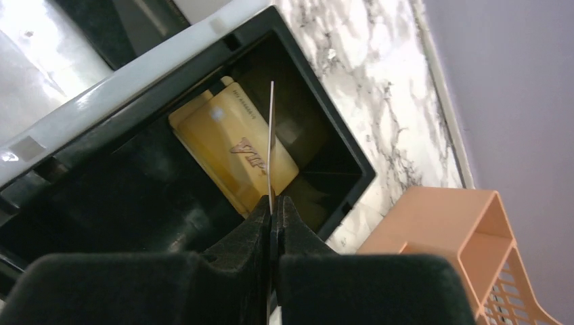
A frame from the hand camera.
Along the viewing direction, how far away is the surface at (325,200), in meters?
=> About 0.190 m
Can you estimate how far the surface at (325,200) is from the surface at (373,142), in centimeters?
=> About 13.6 cm
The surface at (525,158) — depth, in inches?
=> About 14.1 in
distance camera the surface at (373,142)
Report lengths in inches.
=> About 11.9 in
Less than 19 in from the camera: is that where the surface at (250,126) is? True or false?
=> True
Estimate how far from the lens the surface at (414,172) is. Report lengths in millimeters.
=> About 339 mm
